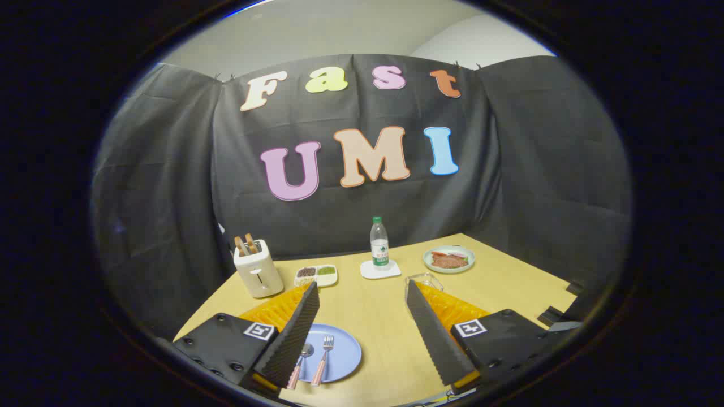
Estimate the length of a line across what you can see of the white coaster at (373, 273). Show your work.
Real size ≈ 14.8 cm
Opposite edges: (360, 270), (399, 268)
Size in the image = √((399 − 360)² + (270 − 268)²) = 39 px
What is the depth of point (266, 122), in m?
0.79
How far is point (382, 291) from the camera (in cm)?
53.8
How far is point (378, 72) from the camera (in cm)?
80.1
